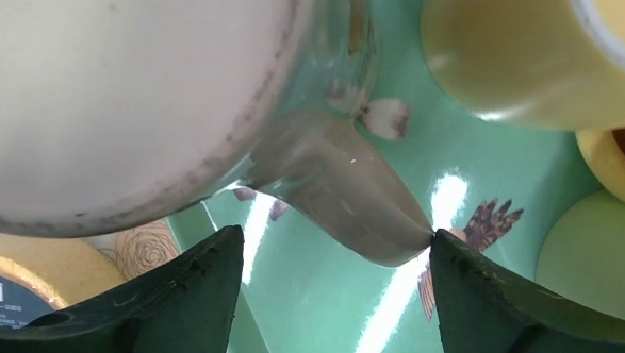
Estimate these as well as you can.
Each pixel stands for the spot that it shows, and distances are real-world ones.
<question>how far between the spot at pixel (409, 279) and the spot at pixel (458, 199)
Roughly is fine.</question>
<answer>About 4 cm apart.</answer>
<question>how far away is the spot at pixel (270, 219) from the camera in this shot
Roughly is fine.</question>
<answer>Close to 20 cm.</answer>
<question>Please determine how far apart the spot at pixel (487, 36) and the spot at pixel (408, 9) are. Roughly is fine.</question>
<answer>About 8 cm, straight-line.</answer>
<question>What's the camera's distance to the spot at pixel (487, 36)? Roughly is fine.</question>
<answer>11 cm from the camera.</answer>
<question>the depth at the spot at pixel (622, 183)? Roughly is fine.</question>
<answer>Roughly 16 cm from the viewpoint.</answer>
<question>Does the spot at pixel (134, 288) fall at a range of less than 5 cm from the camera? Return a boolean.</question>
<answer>False</answer>
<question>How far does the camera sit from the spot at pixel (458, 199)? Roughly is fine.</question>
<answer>19 cm or so.</answer>
